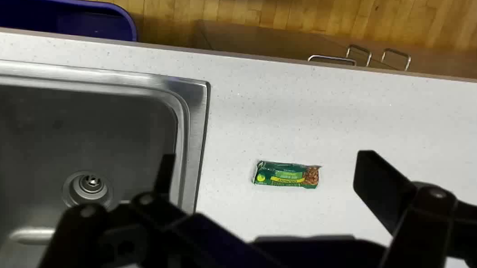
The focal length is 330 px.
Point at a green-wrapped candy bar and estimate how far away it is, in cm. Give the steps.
Pixel: (286, 174)
Opposite edges: (285, 185), (287, 163)
Size in pixels = sqrt((287 - 285)^2 + (185 - 163)^2) = 22 px
Physical size ≈ 4.2 cm
Distance = focal length * physical size / size in pixels = 330 * 4.2 / 22 = 63.0 cm
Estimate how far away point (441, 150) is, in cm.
63.9
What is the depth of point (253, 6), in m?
1.34
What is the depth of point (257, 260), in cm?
7.8
